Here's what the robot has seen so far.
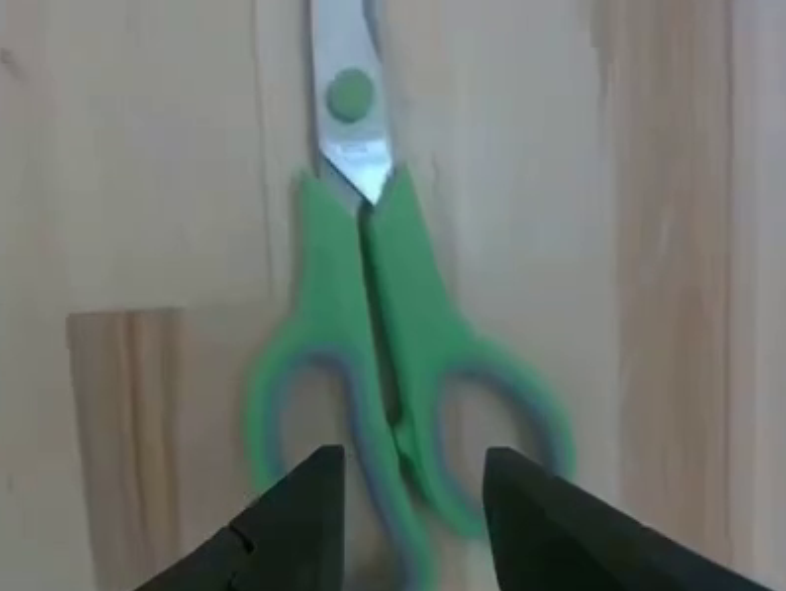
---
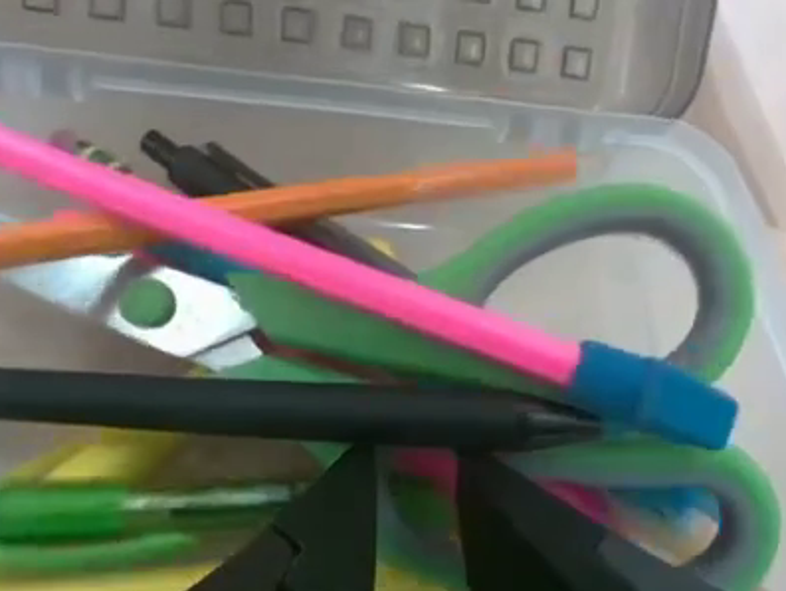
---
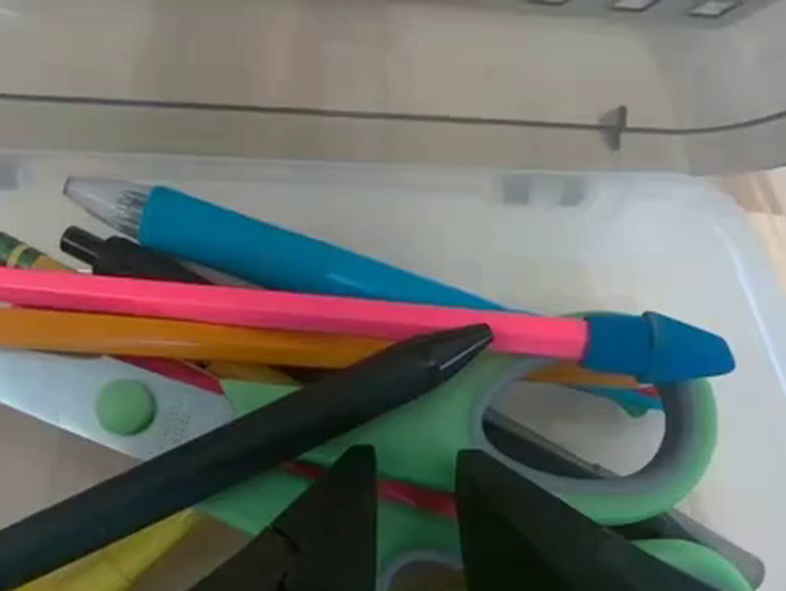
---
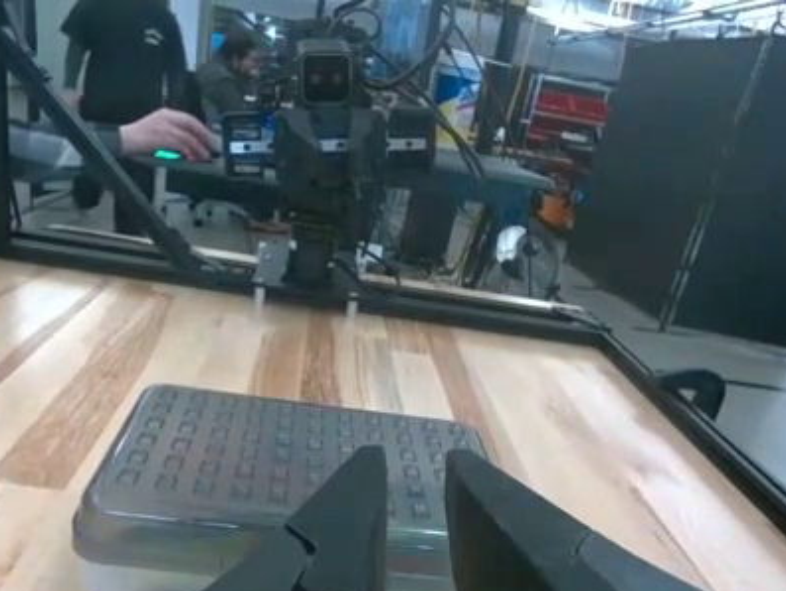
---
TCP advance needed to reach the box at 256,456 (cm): 19.3
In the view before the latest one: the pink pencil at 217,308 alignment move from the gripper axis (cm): 3.6 left, 2.4 up
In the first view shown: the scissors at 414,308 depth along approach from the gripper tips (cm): 4.9
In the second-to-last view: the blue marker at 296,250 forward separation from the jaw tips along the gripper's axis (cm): 3.3
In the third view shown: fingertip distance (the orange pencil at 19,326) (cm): 7.4
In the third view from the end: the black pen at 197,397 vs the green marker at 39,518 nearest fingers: black pen
